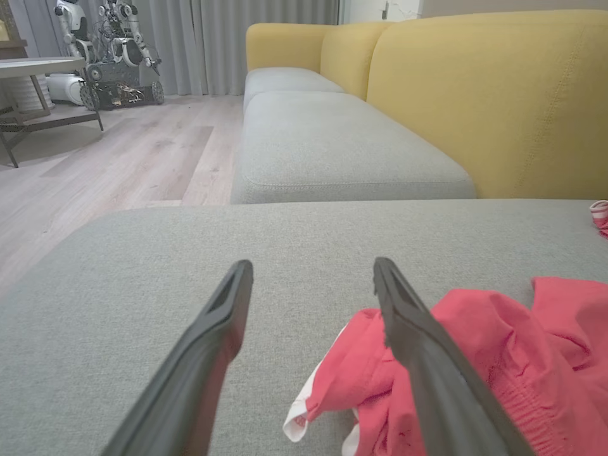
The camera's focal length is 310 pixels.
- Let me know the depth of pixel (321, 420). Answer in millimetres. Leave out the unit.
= 205
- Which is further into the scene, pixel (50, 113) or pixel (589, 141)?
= pixel (50, 113)
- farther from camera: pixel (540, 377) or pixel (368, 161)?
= pixel (368, 161)
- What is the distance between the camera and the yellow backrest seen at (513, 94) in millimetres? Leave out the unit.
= 651
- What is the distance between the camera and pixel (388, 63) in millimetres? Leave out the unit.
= 1302
